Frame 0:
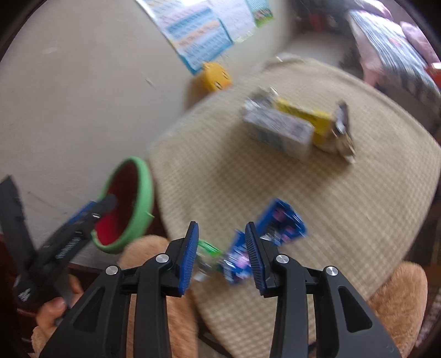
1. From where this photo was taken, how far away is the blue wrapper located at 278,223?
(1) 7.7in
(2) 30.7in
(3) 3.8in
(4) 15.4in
1
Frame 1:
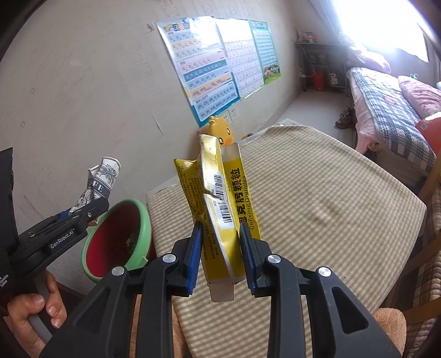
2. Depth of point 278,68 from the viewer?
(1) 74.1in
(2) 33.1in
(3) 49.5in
3
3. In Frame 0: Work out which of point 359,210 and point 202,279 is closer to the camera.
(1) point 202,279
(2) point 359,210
2
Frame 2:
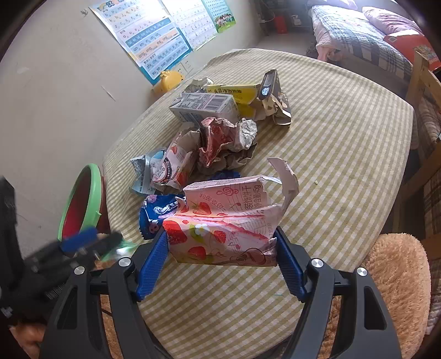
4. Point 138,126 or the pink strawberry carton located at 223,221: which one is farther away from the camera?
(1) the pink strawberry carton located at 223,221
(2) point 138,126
2
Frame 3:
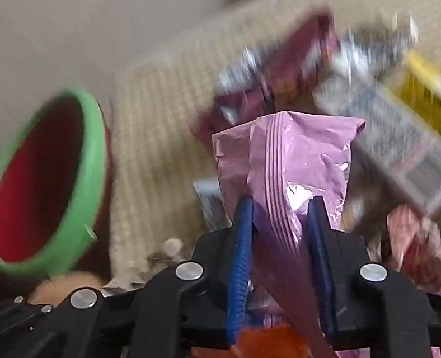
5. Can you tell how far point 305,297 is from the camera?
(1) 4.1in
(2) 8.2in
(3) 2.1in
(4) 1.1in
1
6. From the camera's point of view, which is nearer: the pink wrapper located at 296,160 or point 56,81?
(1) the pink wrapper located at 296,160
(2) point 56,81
1
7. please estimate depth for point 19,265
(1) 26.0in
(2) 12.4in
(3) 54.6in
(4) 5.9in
2
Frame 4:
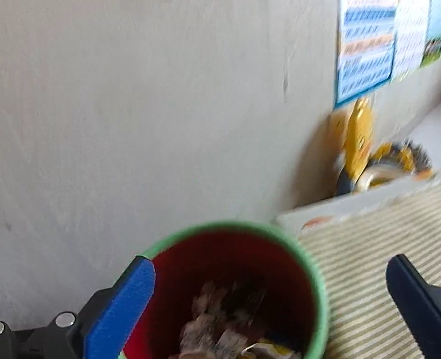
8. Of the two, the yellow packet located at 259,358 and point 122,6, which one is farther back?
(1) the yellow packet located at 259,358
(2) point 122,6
2
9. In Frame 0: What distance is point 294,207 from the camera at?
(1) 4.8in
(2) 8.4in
2
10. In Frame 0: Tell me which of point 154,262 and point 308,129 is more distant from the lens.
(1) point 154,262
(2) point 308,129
2
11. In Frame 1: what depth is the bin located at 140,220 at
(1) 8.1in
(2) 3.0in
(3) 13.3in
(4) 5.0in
3
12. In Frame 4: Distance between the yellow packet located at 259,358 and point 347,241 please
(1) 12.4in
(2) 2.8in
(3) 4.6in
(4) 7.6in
4
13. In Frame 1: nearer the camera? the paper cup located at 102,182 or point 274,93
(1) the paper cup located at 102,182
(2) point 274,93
1
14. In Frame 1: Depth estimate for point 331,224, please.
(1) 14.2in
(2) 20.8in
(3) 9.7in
3
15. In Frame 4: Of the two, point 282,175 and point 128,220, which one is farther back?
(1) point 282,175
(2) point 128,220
1
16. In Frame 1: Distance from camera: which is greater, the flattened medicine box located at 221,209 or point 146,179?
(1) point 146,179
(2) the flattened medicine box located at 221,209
1
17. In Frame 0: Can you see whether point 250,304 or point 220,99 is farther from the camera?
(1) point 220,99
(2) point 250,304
1
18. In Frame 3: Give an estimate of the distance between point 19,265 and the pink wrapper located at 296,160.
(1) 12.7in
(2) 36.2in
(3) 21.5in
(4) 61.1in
1
